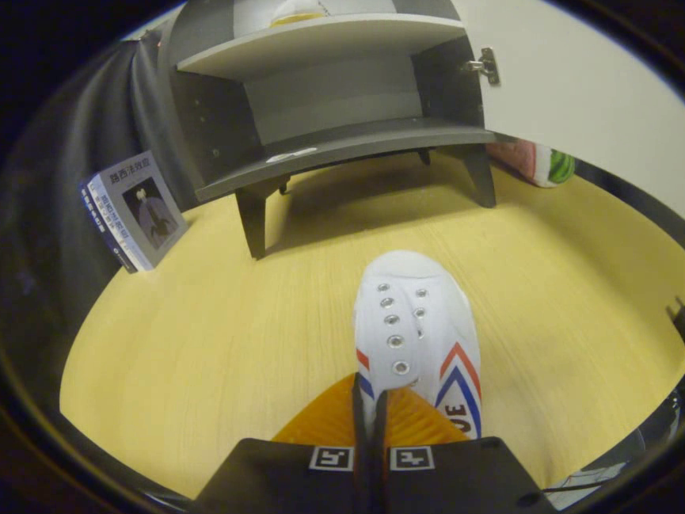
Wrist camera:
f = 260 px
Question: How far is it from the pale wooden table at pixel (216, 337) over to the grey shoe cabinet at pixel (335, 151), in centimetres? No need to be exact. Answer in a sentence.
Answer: The 3D distance between the pale wooden table at pixel (216, 337) and the grey shoe cabinet at pixel (335, 151) comes to 9 cm.

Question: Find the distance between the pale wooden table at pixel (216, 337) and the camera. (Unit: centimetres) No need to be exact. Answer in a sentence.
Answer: The distance between the lens and the pale wooden table at pixel (216, 337) is 9 cm.

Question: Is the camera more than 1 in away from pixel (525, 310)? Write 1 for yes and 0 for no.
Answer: 1

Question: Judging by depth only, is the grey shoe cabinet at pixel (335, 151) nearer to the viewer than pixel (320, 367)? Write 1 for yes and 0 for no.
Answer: 0

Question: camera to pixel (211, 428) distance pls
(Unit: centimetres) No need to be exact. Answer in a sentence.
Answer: The camera sees pixel (211, 428) at a depth of 5 cm.

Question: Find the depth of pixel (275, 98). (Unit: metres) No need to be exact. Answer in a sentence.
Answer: Measured from the camera, pixel (275, 98) is 0.15 m away.

